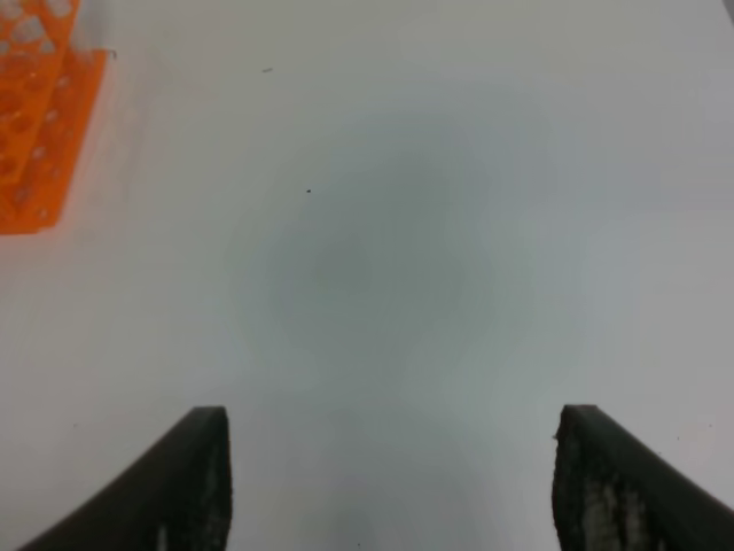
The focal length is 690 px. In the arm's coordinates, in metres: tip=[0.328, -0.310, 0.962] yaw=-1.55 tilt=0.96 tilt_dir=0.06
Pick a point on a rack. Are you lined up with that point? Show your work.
Rack: pixel (34, 138)
Spot straight below the gripper: below the picture
Gap right in the picture ≈ -0.214 m
Gap up in the picture ≈ 0.261 m
Picture right, in the arm's axes = (cos(yaw), sin(yaw)) = (cos(-1.55), sin(-1.55)) = (0.021, -1.000)
Picture up, in the arm's axes = (-sin(yaw), cos(yaw)) = (1.000, 0.021)
Move = gap right × picture right + gap up × picture up = -0.214 × (0.021, -1.000) + 0.261 × (1.000, 0.021) = (0.257, 0.219) m
Goal = tip + move = (0.328, -0.310) + (0.257, 0.219) = (0.585, -0.091) m
Distance to move = √(0.257² + 0.219²) = 0.338 m
Lined up (within 0.02 m)? 0.338 ≥ 0.02, so no
